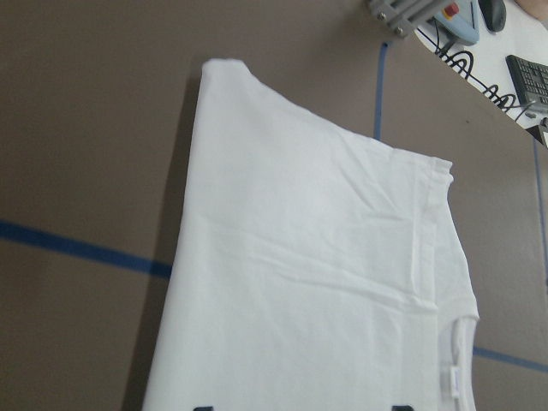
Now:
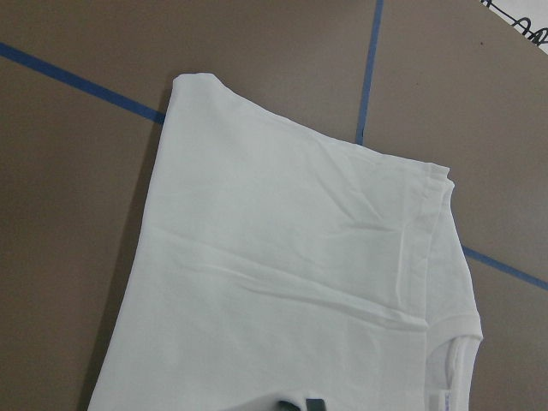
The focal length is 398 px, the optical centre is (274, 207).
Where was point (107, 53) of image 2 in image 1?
[93, 195]
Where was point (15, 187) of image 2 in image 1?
out of view
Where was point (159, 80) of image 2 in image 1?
[160, 219]
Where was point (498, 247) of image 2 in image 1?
[497, 339]
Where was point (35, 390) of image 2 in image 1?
out of view
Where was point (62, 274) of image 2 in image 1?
out of view
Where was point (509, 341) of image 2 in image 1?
out of view
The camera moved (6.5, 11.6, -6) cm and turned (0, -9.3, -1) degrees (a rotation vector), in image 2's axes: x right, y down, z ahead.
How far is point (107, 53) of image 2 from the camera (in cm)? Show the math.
Match in image 1: (93, 195)
Lens distortion: small
Without the rotation = (93, 195) rotated by (0, 9.3, 1) degrees = (166, 193)
Parallax in y = 193 - 53 = 140 px
Pixels from centre = 193 - 207 = -14 px
Depth = (focal length * move down - pixels from centre * move ahead) / parallax = (398 * 11.6 - (-14) * (-6)) / 140 = (4616.8 - 84) / 140 = 4532.8 / 140 = 32.4 cm
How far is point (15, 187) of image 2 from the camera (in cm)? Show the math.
Match in image 1: out of view, so can't triangulate
Depth by eye ≈ 27.4 cm
